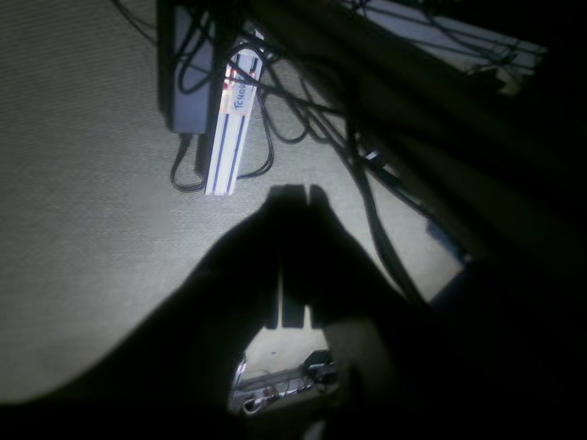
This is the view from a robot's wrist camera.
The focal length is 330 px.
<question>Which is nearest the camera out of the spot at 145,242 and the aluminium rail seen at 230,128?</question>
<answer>the aluminium rail seen at 230,128</answer>
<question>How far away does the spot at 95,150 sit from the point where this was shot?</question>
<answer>54.9 centimetres</answer>
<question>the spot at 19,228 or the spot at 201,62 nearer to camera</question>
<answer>the spot at 201,62</answer>
